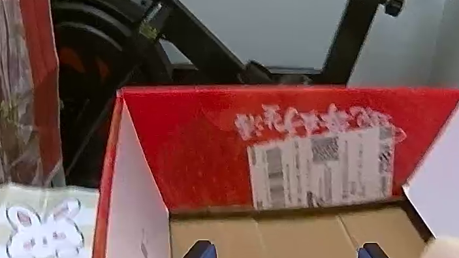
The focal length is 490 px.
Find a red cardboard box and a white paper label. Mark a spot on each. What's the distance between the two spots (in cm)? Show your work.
Red cardboard box: at (287, 177), depth ≈ 42.6 cm
White paper label: at (338, 168), depth ≈ 43.4 cm
Offset in the image plane ≈ 4.6 cm
Depth offset = 43.4 - 42.6 = 0.8 cm
Total distance = √(offset in the image plane² + depth offset²) = √(4.6² + 0.8²) = 4.7 cm
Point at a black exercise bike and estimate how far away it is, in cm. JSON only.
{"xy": [117, 15], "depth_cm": 95.2}
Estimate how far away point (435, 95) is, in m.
0.425
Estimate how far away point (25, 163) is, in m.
0.830
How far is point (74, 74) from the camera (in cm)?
101.7
